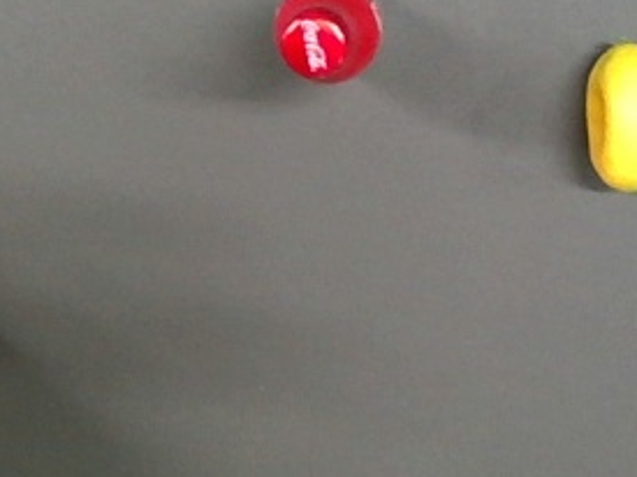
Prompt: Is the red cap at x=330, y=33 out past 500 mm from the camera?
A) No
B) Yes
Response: A) No

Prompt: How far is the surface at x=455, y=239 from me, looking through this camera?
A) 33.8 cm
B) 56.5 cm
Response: B) 56.5 cm

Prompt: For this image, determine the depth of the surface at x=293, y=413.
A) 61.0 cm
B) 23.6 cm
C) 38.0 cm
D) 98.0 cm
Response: A) 61.0 cm

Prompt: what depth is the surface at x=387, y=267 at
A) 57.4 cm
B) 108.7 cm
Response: A) 57.4 cm

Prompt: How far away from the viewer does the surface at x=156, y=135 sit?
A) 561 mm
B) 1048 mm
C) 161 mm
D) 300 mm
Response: A) 561 mm

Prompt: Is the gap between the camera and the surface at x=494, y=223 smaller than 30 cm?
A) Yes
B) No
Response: B) No

